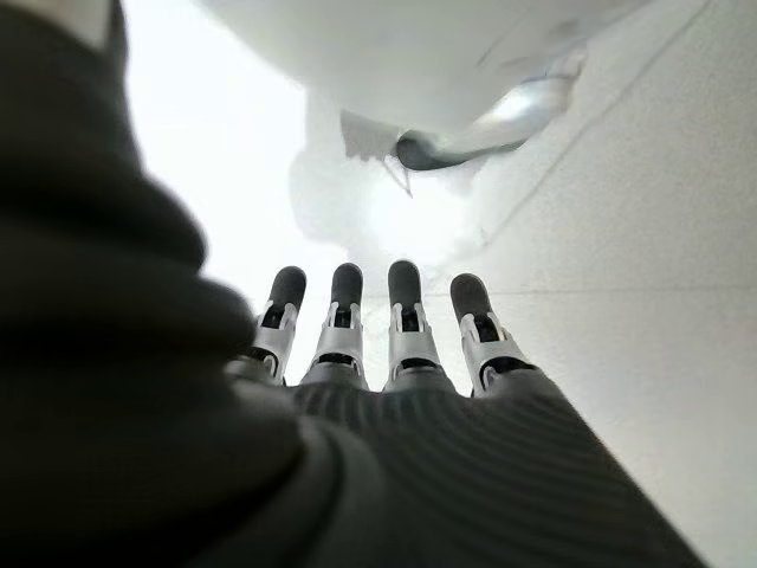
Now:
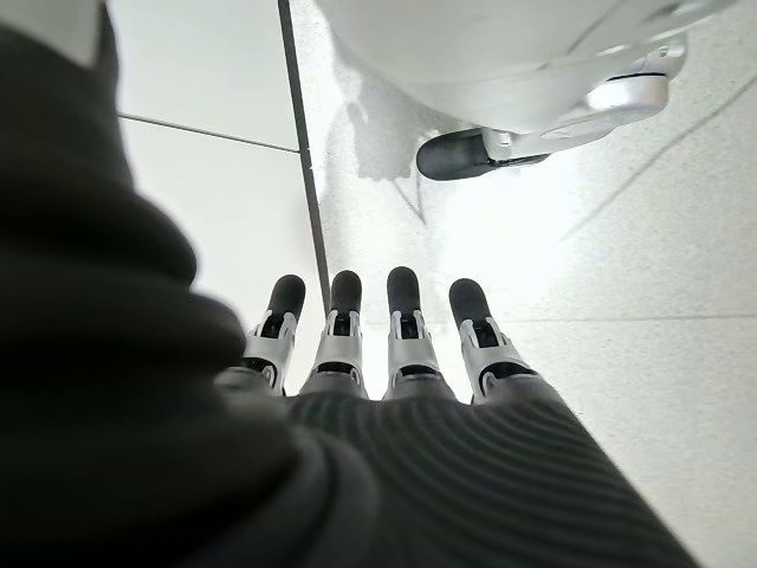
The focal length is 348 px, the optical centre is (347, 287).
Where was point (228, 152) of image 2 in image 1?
out of view
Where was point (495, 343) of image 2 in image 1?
on the gripper
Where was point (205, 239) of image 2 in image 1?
out of view
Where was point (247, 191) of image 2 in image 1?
out of view
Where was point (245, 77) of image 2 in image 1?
out of view
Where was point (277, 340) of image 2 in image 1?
on the gripper
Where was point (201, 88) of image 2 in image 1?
out of view
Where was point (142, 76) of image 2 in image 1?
out of view
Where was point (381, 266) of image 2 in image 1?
hidden
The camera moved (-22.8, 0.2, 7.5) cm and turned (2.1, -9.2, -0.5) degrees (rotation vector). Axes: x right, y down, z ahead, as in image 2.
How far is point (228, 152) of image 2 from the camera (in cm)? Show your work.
Same point in image 1: out of view, so can't triangulate
Depth ≈ 33.7 cm
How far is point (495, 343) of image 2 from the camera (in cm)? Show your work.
Same point in image 1: it moves with the camera, so can't triangulate
Depth ≈ 9.5 cm
